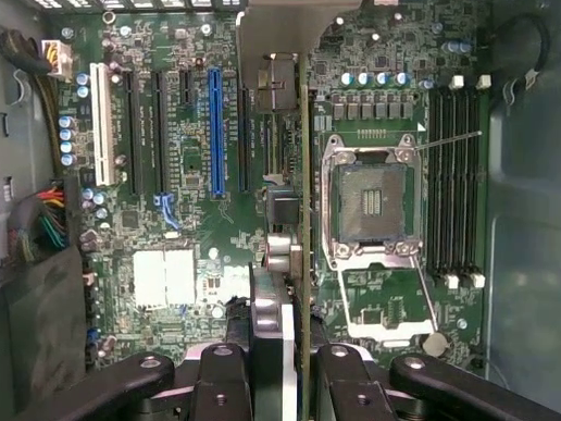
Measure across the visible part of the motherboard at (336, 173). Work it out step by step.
True size ≈ 30.6 cm
Endpoints: (78, 174), (483, 173)
Apparent size = √((483 − 78)² + (174 − 173)²) = 405 px
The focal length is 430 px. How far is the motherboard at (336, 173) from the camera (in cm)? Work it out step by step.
Depth = focal length × true size ÷ apparent size = 430 × 30.6 ÷ 405 = 32.5 cm
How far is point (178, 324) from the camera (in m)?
0.33
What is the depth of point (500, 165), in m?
0.31
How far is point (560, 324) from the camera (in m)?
0.26
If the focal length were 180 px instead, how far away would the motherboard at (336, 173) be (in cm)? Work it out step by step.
Depth = focal length × true size ÷ apparent size = 180 × 30.6 ÷ 405 = 13.6 cm
